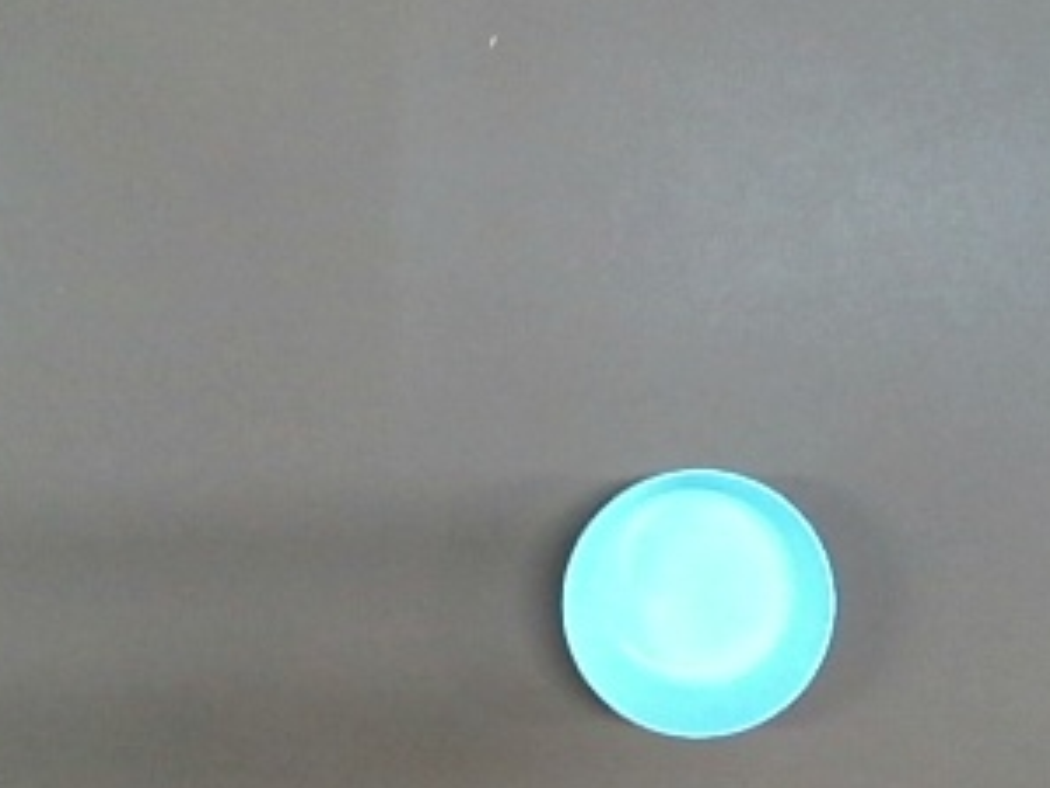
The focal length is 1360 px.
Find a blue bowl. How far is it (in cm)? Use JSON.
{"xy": [701, 586], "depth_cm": 63.1}
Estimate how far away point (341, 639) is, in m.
0.646
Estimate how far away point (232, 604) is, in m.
0.644
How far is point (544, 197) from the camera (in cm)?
60.9
